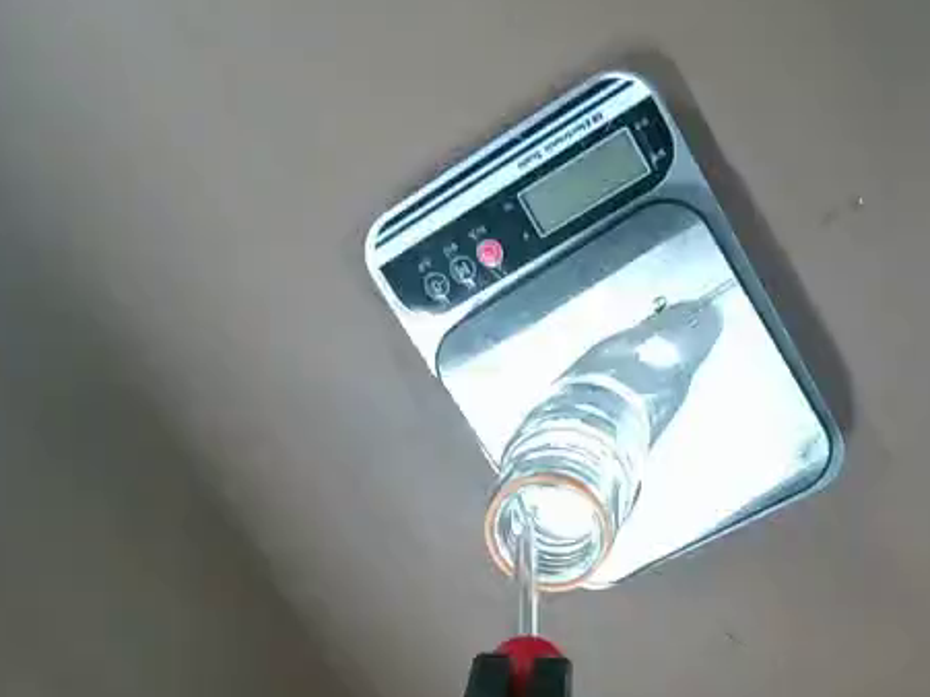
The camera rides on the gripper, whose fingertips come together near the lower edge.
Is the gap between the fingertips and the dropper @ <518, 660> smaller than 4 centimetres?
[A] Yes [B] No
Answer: [A] Yes
